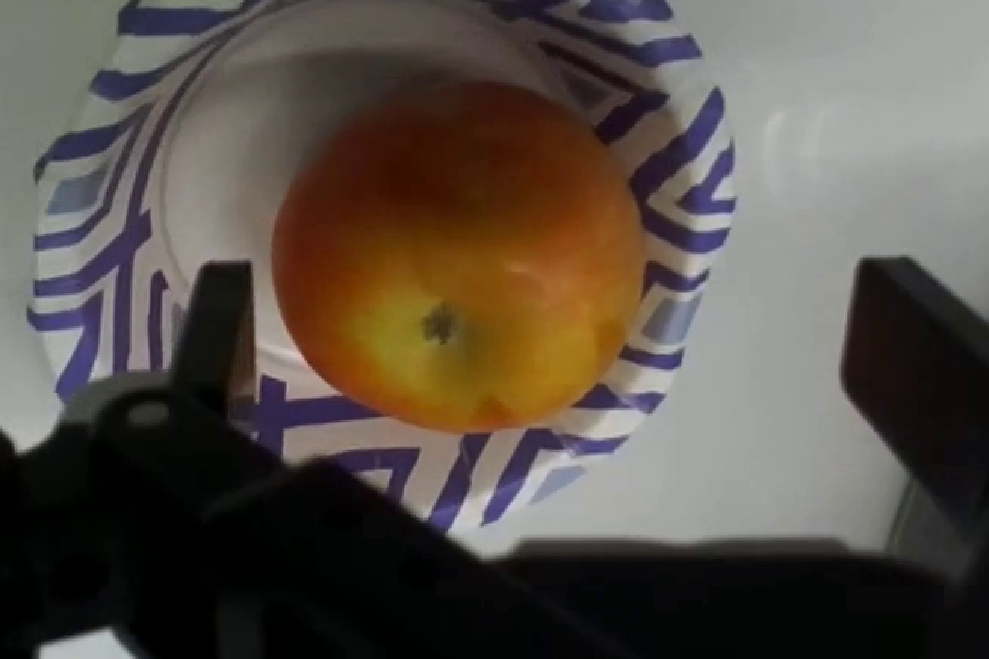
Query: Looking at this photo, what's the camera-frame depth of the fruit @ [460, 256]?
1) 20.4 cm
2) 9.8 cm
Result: 1)
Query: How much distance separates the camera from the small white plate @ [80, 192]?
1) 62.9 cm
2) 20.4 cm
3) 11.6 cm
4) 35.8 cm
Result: 2)
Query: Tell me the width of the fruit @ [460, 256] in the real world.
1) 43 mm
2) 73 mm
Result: 2)
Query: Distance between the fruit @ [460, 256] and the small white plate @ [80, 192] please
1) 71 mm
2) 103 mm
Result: 1)
